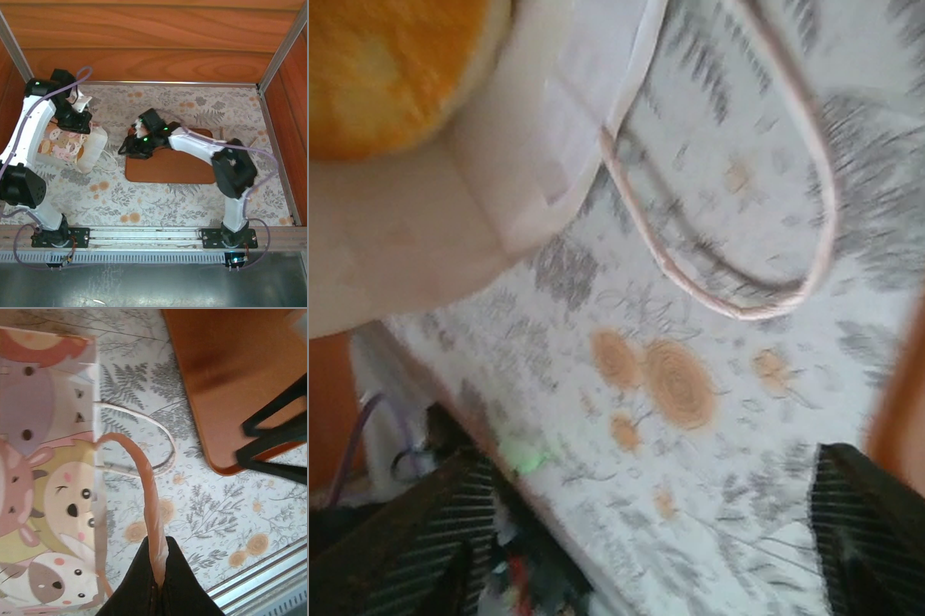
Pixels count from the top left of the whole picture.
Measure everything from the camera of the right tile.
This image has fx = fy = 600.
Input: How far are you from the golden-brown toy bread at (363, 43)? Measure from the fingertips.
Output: I'd put it at 194 mm.
